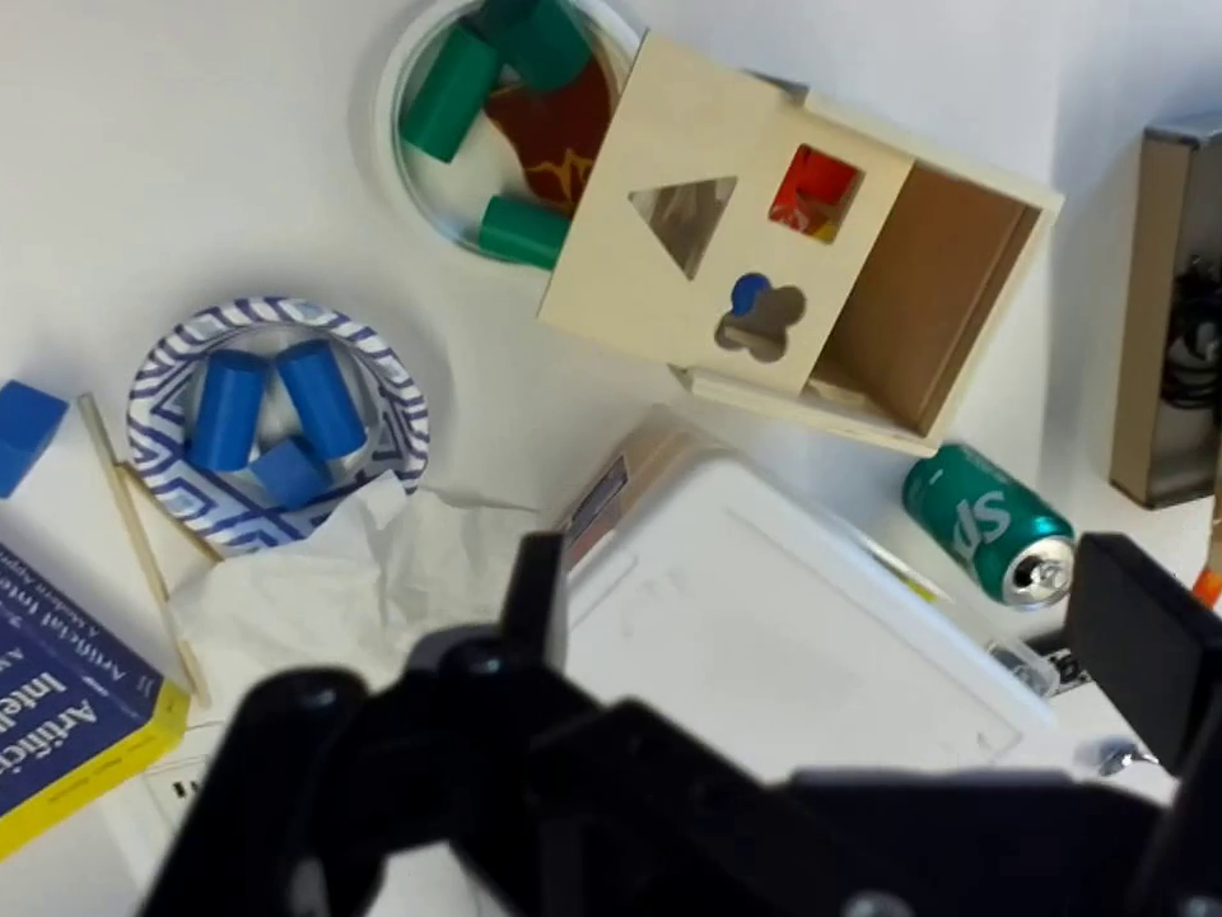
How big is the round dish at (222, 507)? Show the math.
True size ≈ 14.6 cm
Edges: (137, 473), (399, 362)
Size in the image = √((399 - 137)² + (473 - 362)²) = 285 px
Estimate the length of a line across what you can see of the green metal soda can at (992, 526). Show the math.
True size ≈ 6.0 cm
Edges: (959, 561), (1029, 490)
Size in the image = √((1029 - 959)² + (561 - 490)²) = 100 px
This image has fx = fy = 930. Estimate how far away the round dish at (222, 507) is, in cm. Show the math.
Distance from the camera = focal length × true size / size in the image = 930 × 14.6 / 285 = 47.6 cm
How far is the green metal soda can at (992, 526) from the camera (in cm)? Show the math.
Distance from the camera = focal length × true size / size in the image = 930 × 6.0 / 100 = 55.8 cm
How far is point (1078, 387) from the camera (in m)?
0.66
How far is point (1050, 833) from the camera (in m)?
0.09
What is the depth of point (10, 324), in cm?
47.3
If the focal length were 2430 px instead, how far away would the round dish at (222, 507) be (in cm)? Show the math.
Distance from the camera = focal length × true size / size in the image = 2430 × 14.6 / 285 = 124.5 cm
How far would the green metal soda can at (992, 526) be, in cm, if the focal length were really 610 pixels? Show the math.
Distance from the camera = focal length × true size / size in the image = 610 × 6.0 / 100 = 36.6 cm
